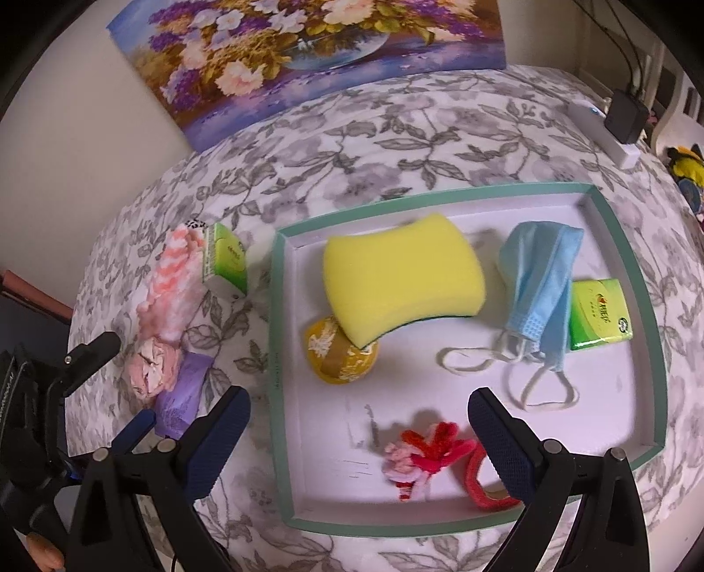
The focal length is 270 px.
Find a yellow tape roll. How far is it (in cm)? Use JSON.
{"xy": [338, 357], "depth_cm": 17.5}
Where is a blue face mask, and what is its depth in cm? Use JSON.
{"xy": [543, 282], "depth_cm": 12.3}
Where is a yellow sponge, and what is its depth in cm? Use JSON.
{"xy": [402, 275], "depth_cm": 15.8}
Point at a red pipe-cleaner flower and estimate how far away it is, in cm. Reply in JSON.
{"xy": [427, 451], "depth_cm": 14.1}
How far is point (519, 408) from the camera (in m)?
0.149
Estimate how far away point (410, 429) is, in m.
0.165
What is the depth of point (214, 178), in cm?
33.5
